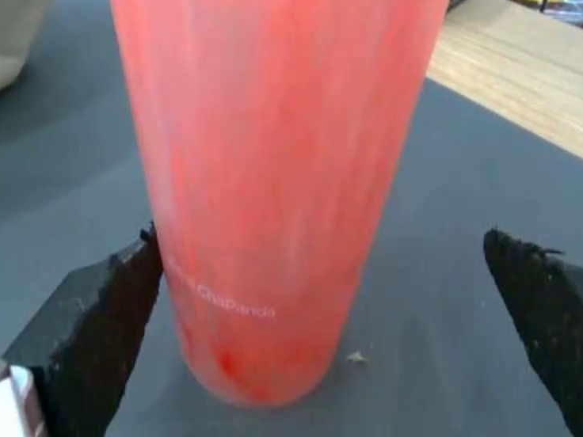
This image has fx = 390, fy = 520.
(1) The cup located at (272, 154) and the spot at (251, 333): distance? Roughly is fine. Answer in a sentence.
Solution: The distance separating the cup located at (272, 154) and the spot at (251, 333) is roughly 5 cm.
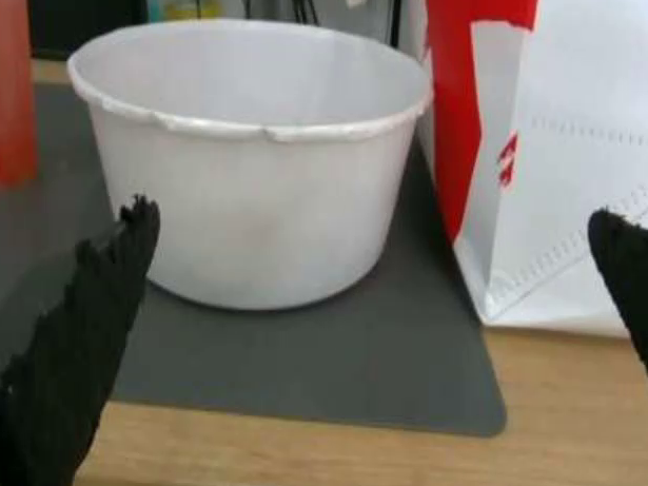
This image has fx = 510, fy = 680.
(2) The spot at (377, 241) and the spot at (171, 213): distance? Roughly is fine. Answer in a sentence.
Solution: The distance separating the spot at (377, 241) and the spot at (171, 213) is roughly 13 cm.
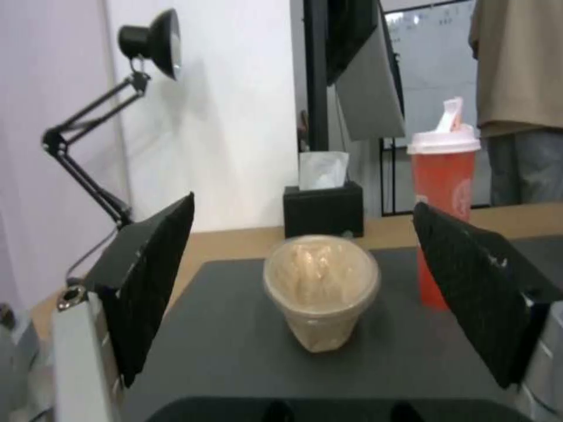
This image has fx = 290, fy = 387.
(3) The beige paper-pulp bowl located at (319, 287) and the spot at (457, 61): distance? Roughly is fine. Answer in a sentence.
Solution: The distance separating the beige paper-pulp bowl located at (319, 287) and the spot at (457, 61) is roughly 278 cm.
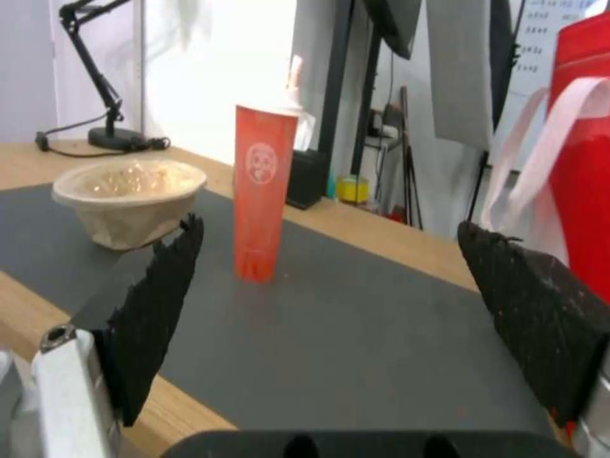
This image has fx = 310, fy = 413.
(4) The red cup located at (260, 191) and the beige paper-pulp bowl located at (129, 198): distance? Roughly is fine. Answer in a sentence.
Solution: The distance separating the red cup located at (260, 191) and the beige paper-pulp bowl located at (129, 198) is roughly 16 cm.
